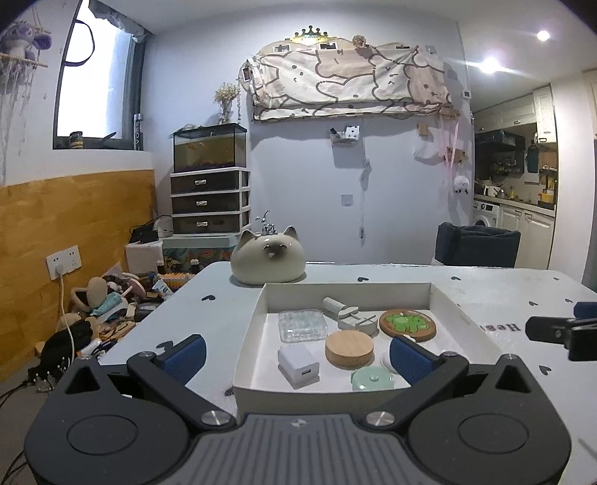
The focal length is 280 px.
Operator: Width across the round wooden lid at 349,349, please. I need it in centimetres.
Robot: around 7cm
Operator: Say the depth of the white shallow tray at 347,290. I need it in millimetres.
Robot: around 497mm
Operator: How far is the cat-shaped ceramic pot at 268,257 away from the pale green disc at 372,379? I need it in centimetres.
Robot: around 37cm
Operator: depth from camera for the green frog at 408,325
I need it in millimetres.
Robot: around 424mm
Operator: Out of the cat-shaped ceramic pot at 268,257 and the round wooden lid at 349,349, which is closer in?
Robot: the round wooden lid
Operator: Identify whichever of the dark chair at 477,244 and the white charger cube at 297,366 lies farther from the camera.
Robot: the dark chair
